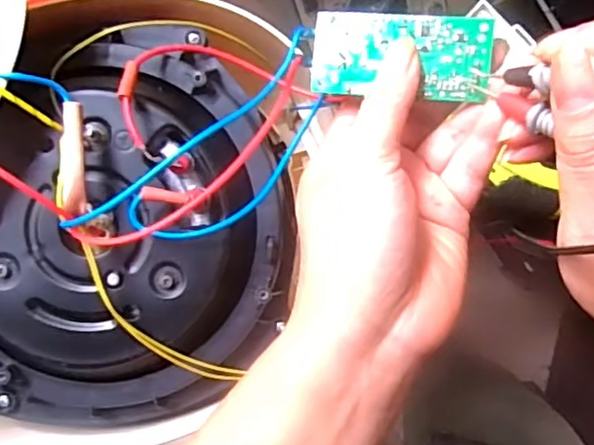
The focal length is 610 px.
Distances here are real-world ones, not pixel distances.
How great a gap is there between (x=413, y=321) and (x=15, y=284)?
0.629 ft

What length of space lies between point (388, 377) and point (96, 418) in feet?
0.584

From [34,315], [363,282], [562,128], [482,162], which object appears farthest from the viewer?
[34,315]

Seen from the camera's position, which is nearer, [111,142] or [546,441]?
[111,142]

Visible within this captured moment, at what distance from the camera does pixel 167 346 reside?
0.309 meters

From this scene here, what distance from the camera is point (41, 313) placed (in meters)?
0.307

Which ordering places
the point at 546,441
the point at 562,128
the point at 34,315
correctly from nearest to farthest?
1. the point at 562,128
2. the point at 34,315
3. the point at 546,441

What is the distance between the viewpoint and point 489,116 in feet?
0.885

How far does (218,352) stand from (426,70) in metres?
0.179

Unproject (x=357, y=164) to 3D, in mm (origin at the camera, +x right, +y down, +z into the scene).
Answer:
(26, -24, 256)

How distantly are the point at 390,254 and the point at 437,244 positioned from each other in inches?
1.71

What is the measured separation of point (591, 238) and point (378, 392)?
0.104m

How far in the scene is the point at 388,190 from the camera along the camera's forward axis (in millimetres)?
245

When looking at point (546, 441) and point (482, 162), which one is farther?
point (546, 441)

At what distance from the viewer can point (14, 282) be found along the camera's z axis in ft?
0.996

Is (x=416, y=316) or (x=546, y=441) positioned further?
(x=546, y=441)

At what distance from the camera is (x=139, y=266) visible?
30.5cm

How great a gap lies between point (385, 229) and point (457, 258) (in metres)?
0.050

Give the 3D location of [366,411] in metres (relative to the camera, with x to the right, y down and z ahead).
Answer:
(0.029, 0.078, 0.259)

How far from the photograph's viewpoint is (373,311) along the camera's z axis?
243 millimetres

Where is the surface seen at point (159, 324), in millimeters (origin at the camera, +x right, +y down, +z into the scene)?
(-68, 50, 306)

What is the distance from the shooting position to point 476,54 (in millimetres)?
278

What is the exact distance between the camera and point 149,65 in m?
0.317
